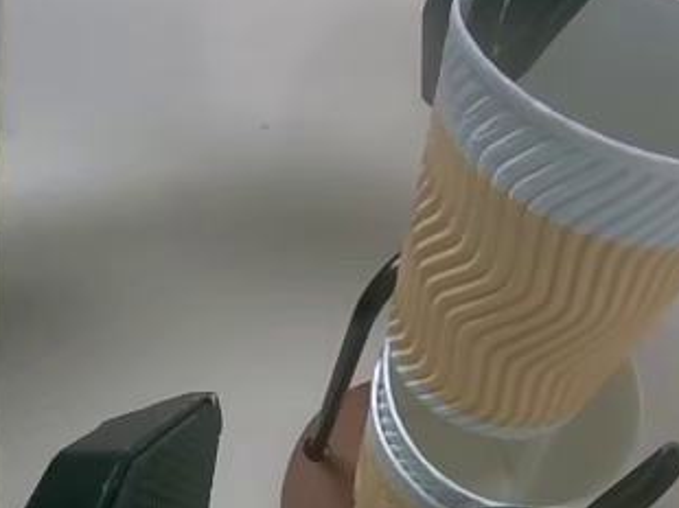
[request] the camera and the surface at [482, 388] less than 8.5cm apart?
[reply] no
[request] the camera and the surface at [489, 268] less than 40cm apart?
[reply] yes
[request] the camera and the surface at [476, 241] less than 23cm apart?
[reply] yes
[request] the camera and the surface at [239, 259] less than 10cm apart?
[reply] no
